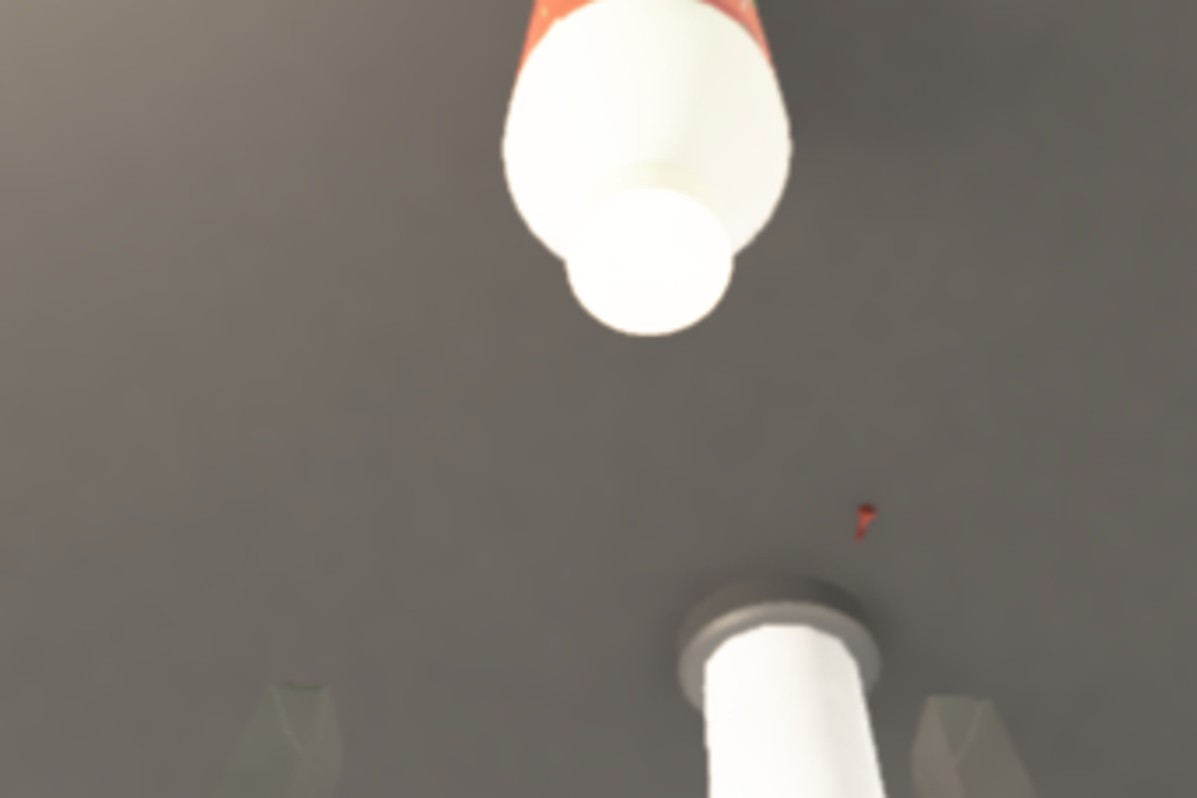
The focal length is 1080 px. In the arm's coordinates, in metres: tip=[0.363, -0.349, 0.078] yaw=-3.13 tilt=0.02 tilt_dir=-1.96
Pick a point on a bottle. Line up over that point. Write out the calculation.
Bottle: at (645, 113)
Where the gripper would land: (629, 288)
Offset right in the picture: about 0.002 m
Offset up in the picture: about 0.024 m
Picture right, in the arm's axes = (cos(yaw), sin(yaw)) = (cos(-3.13), sin(-3.13)) = (-1.000, -0.012)
Picture up, in the arm's axes = (-sin(yaw), cos(yaw)) = (0.012, -1.000)
Move = offset right * picture right + offset up * picture up = 0.002 * (-1.000, -0.012) + 0.024 * (0.012, -1.000) = (-0.002, -0.024) m
Target = tip + move = (0.363, -0.349) + (-0.002, -0.024) = (0.361, -0.373) m
Distance to move = sqrt((-0.002)^2 + (-0.024)^2) = 0.024 m
Already lined up (within 0.02 m)? 0.024 >= 0.02, so no
